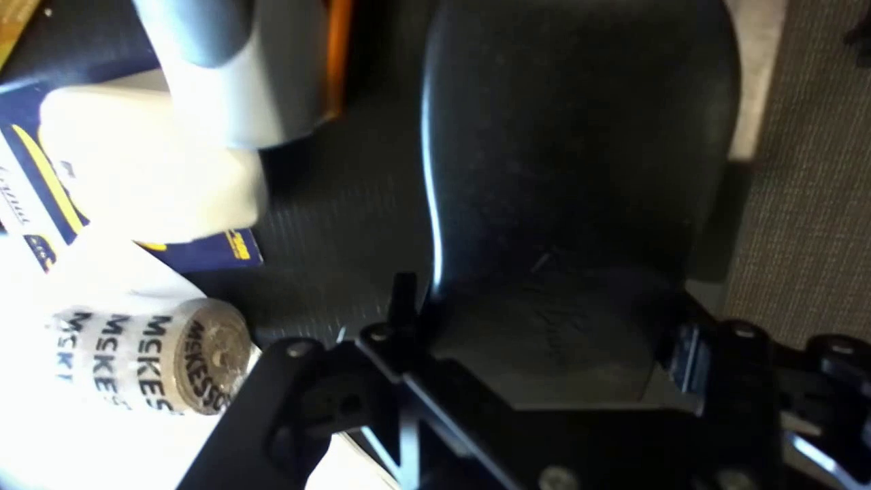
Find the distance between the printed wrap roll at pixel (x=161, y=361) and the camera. Around 20.3 cm.
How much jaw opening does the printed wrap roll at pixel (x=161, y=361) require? 3.9 cm wide.
